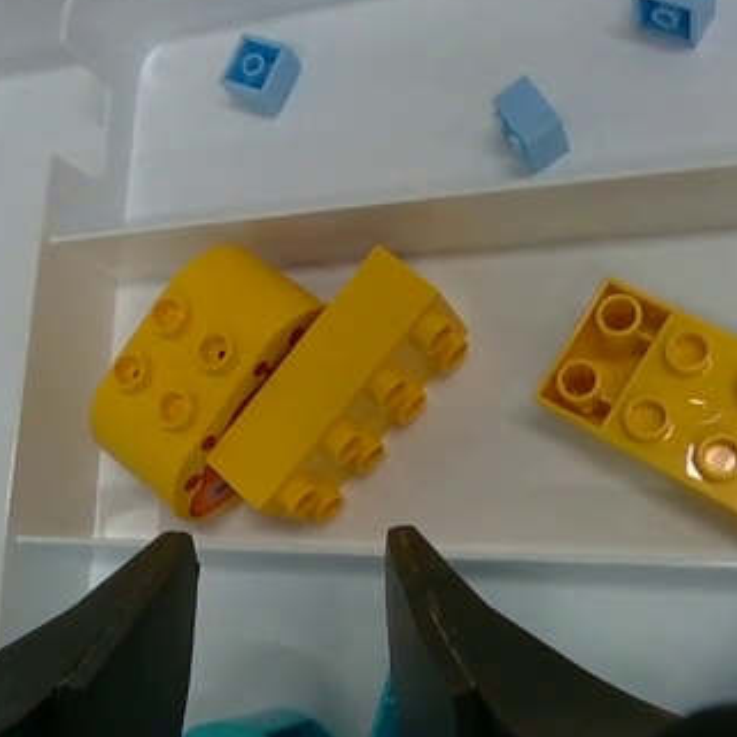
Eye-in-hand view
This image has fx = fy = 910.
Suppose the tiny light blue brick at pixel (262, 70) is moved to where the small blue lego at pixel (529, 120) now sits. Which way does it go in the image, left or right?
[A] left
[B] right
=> [B] right
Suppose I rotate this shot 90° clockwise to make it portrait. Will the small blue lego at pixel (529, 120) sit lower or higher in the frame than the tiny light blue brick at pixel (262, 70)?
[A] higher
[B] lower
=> [B] lower
